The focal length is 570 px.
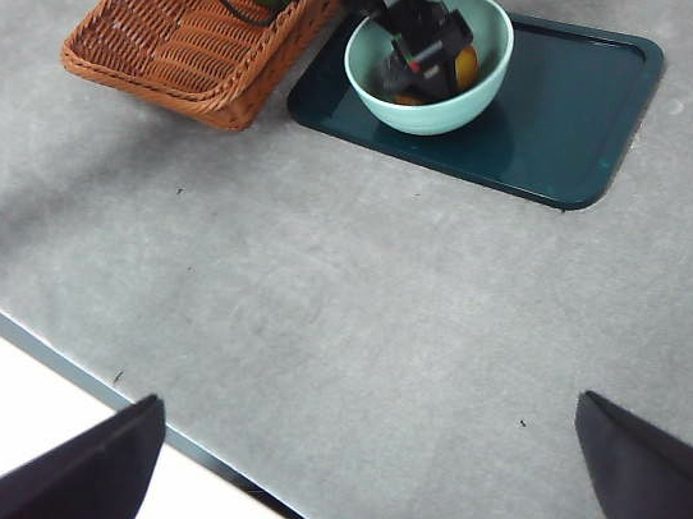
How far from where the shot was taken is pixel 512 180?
15.98 inches

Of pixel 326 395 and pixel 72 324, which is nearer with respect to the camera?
pixel 326 395

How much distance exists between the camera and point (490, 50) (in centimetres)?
42.4

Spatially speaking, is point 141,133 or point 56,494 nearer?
point 56,494

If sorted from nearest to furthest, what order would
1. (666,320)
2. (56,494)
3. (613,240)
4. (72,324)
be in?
(56,494) < (666,320) < (613,240) < (72,324)

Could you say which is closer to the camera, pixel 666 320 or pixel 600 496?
pixel 600 496

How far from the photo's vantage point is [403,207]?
423mm

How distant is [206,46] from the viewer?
54.8cm

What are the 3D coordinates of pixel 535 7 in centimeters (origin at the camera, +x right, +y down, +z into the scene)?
(16.0, -21.4, 49.0)

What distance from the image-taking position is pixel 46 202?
1.668 ft

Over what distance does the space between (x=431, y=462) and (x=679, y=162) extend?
10.32 inches

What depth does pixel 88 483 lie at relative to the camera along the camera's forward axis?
96 millimetres

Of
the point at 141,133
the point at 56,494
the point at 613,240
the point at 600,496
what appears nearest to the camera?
the point at 56,494

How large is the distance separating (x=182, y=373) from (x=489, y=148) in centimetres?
27.1

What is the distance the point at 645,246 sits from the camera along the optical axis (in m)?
0.365

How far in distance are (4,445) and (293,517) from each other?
21.4 centimetres

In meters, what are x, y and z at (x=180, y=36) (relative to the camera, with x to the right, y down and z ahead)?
(-0.157, -0.213, 0.565)

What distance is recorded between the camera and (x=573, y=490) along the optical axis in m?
0.308

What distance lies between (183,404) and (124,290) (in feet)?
0.360

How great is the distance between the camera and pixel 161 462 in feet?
1.220

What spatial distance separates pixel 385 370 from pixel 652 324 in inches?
6.47

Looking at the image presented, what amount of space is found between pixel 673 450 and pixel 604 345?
0.886 ft

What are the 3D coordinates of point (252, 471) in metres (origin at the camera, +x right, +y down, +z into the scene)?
(-0.057, 0.130, 0.354)
